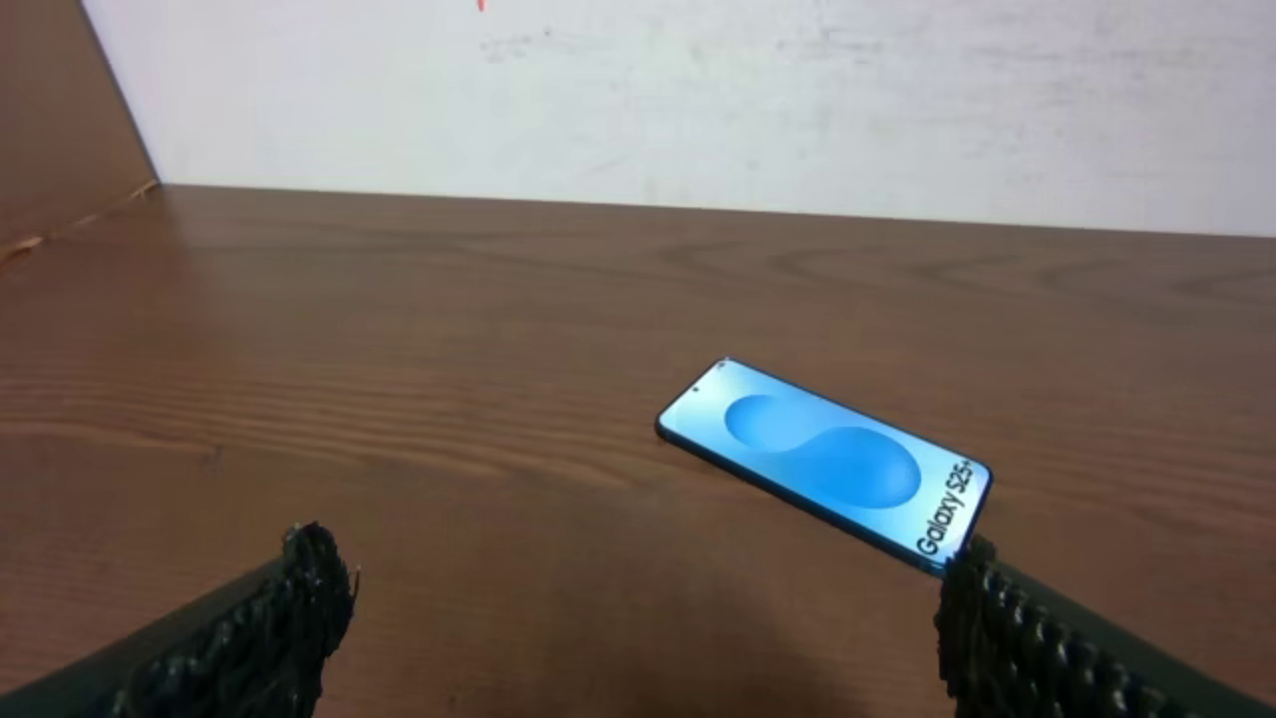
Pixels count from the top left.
From where the picture was taken, the phone is about 309 mm away.
Along its longest axis, the phone measures 158 mm.
